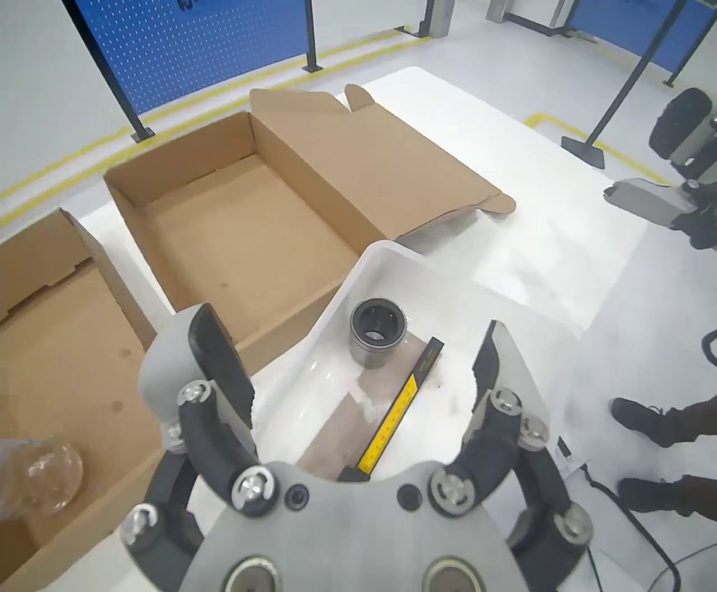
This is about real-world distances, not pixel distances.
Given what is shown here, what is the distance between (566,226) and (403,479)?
1.624 ft

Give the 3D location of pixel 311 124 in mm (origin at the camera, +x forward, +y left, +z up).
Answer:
(408, 64, 284)

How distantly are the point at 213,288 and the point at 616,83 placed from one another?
4014 millimetres

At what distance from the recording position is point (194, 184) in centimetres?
40.0

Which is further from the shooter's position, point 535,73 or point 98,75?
point 535,73

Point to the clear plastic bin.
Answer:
(391,254)

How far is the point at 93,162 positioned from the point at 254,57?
1319 millimetres

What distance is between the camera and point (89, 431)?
0.820 ft

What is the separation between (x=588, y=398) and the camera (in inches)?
38.43

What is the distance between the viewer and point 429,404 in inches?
10.99

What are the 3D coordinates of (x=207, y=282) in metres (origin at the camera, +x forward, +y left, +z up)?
(0.329, 0.181, 0.031)

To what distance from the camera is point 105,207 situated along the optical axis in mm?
376

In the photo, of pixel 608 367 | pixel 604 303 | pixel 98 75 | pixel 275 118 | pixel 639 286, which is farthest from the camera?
pixel 98 75

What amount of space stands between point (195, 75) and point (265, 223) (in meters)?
2.17

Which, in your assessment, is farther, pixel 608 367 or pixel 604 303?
pixel 608 367

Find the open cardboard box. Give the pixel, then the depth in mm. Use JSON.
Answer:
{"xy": [241, 241], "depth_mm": 358}

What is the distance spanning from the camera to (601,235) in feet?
1.31

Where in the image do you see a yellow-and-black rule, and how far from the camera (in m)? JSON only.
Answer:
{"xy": [400, 408], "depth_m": 0.270}

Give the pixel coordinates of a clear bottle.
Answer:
(41,477)

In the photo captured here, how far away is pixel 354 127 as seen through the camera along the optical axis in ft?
1.47

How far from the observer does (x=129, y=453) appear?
24.5cm
